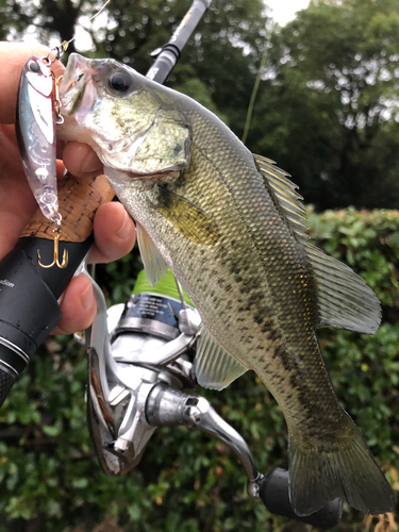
How far does the crankbait lure at (39, 137) lie from the point of view of this shot?
Answer:
7.2 inches
Roughly how far is the crankbait lure at (39, 137) from point (38, 331) in the actual scene?
Answer:
2.8 inches
Tell me the distance from the camera to point (144, 127).
Answer:
8.2 inches
Estimate the distance between the camera and point (38, 331).
Answer:
7.5 inches
